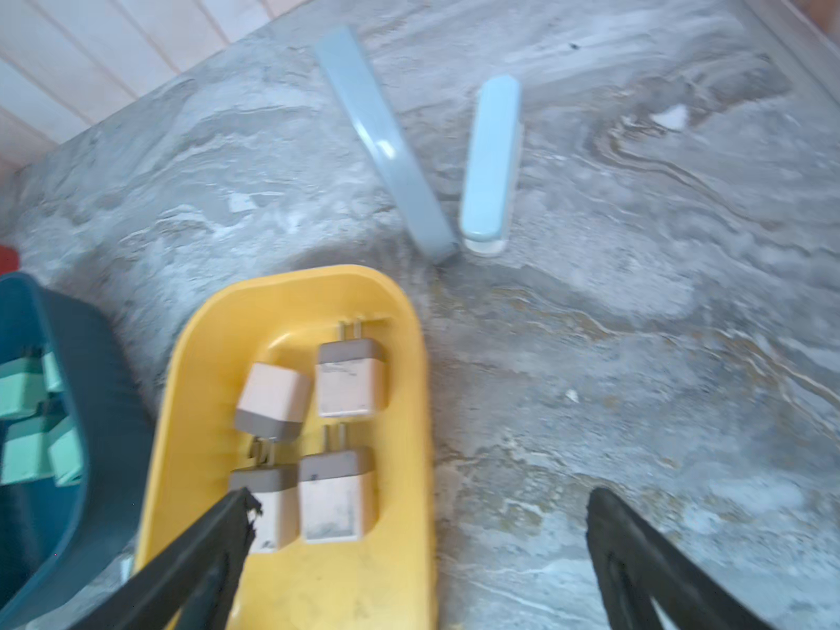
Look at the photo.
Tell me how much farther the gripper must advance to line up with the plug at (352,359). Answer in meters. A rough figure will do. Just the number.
0.13
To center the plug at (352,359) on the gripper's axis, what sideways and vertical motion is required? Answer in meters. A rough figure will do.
left 0.05, down 0.04
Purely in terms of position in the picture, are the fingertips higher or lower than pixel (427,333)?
lower
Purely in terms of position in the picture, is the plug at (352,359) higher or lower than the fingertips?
higher
